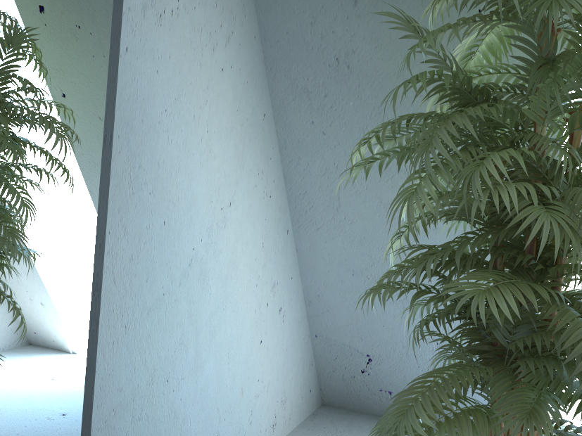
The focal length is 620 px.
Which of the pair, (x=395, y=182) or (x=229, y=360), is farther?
(x=395, y=182)

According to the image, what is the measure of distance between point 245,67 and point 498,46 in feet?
2.99

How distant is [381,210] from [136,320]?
1322 millimetres

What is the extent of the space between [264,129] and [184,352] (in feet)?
3.22

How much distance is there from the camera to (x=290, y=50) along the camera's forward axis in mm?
2448

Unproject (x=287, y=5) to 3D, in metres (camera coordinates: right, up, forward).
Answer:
(-0.01, 0.79, 2.35)

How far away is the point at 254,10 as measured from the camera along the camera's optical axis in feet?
7.83

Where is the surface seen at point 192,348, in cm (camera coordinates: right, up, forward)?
(-34, -45, 214)

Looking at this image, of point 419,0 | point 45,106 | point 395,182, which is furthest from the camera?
point 395,182

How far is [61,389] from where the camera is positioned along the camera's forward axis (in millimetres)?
1536

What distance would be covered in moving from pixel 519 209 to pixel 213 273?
48.1 inches

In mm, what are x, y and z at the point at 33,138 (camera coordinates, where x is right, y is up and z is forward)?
(-578, 179, 1381)

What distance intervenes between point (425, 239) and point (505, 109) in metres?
1.29

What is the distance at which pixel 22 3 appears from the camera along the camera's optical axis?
4.34 ft

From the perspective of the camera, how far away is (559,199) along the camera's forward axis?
1351mm

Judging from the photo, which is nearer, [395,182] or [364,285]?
[395,182]

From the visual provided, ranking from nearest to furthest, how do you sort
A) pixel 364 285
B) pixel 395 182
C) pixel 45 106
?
pixel 45 106
pixel 395 182
pixel 364 285

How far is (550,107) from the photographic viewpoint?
1.53m

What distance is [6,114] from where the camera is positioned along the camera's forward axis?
4.27ft

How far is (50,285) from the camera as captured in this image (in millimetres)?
1470

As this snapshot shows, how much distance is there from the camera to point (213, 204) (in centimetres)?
220

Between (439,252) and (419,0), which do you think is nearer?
(439,252)

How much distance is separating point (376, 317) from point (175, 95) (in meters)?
1.72
